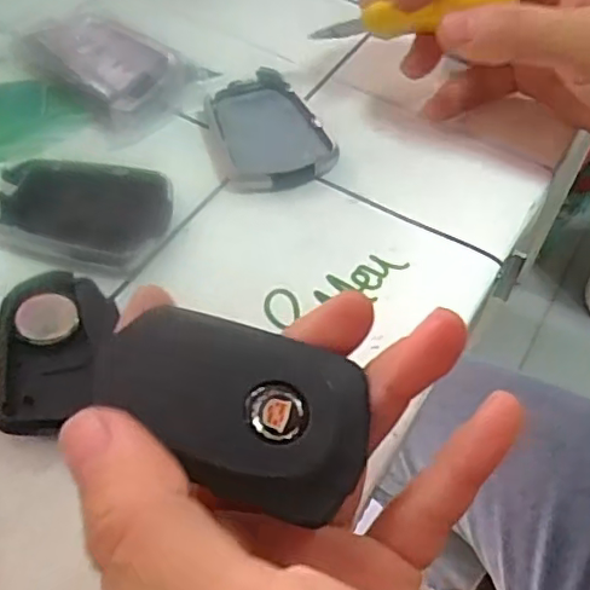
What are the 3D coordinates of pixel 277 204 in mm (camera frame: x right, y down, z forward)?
(-6, -33, 256)

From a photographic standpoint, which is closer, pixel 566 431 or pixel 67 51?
pixel 67 51

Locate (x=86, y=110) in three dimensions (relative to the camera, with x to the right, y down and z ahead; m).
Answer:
(-0.082, -0.072, 0.276)

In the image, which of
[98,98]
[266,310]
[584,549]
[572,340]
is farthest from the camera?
[572,340]

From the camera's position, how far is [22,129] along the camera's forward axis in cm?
27.6

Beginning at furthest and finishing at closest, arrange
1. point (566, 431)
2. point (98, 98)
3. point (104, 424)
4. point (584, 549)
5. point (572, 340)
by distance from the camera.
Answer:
1. point (572, 340)
2. point (566, 431)
3. point (584, 549)
4. point (98, 98)
5. point (104, 424)

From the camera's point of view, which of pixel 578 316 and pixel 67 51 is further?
pixel 578 316

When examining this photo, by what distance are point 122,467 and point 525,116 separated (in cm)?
23.8

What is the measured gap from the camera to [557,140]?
0.906ft

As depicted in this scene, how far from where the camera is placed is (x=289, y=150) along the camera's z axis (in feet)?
0.879

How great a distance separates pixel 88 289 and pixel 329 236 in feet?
0.275

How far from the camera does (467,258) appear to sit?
0.243 meters

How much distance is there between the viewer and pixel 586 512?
404 millimetres

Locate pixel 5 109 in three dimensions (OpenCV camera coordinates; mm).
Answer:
(-115, -74, 281)

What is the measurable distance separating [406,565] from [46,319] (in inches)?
5.19

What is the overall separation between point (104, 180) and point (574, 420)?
351 mm

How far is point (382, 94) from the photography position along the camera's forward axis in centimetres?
29.2

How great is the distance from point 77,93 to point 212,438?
0.191 meters

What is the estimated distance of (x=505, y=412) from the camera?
5.76 inches

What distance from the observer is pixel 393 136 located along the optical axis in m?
0.278

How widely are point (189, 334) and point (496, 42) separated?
0.511ft

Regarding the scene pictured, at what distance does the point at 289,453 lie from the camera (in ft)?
0.460

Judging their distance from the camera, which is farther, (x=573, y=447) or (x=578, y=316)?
(x=578, y=316)
